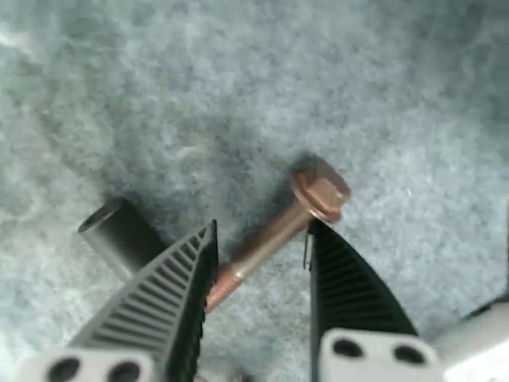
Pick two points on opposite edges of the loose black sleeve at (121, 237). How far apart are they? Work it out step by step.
Real size ≈ 1.9 cm
Edges: (101, 255), (143, 218)
Size in the image = √((143 − 101)² + (255 − 218)²) = 56 px
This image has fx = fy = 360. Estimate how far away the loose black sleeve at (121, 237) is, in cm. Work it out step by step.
Distance from the camera = focal length × real size ÷ size in the image = 360 × 1.9 ÷ 56 = 12.2 cm
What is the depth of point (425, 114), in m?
0.113
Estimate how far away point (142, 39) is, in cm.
11.4
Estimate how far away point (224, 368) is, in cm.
15.7
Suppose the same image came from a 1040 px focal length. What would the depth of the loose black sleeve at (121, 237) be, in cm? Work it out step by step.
Distance from the camera = focal length × real size ÷ size in the image = 1040 × 1.9 ÷ 56 = 35.3 cm
